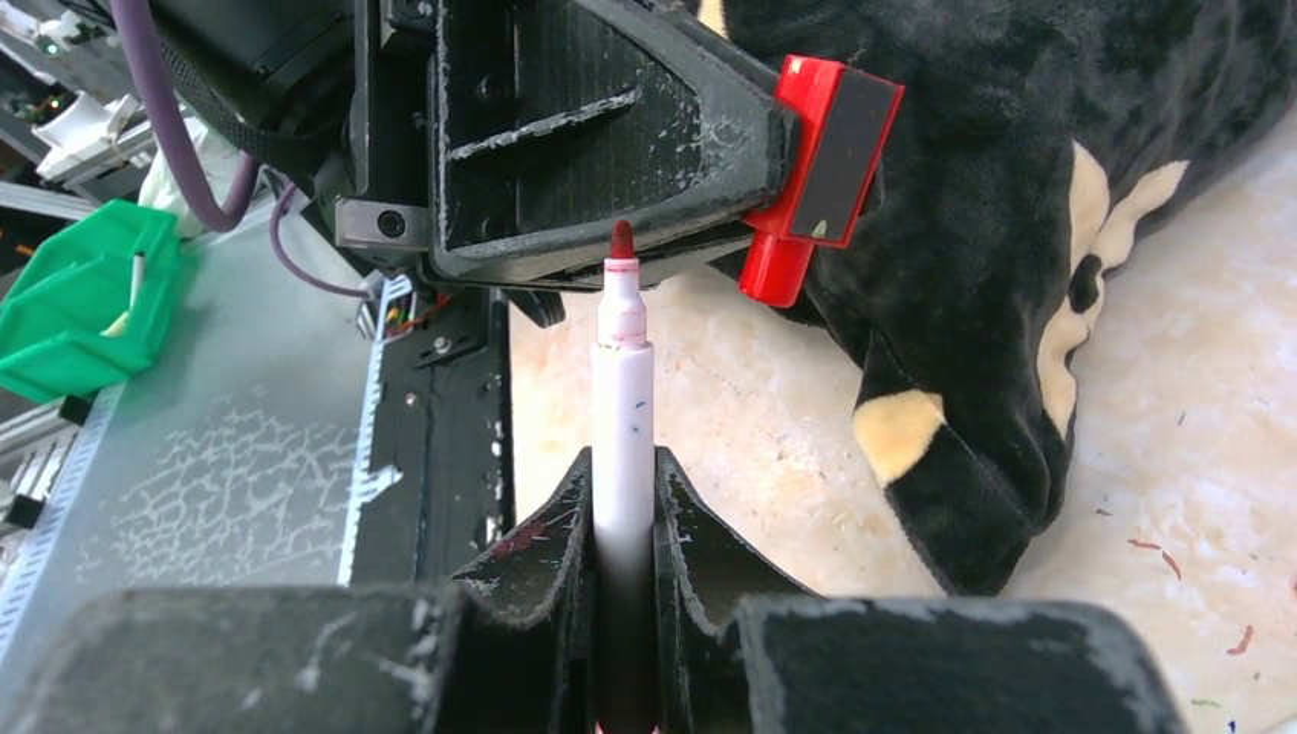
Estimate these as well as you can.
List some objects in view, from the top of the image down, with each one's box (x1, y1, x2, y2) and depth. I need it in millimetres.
black plush fabric: [691, 0, 1297, 595]; 255 mm
green plastic tray: [0, 200, 184, 404]; 736 mm

